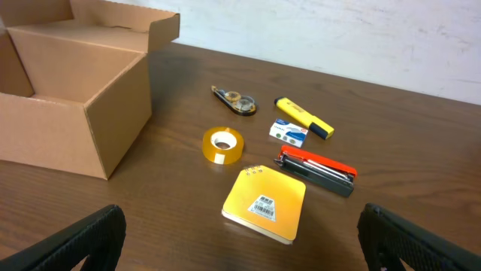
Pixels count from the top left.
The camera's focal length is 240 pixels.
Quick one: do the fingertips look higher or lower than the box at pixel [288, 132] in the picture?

Lower

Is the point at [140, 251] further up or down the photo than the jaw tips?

Down

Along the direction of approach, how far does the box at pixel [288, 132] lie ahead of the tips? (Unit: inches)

10.4 inches

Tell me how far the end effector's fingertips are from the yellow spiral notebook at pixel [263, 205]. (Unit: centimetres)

17.8 centimetres

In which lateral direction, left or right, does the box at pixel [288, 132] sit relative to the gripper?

Right

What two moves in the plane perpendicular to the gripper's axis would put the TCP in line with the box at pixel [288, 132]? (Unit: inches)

Right: 2.9 inches, down: 3.1 inches

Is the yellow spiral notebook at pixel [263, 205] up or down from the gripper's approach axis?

Down

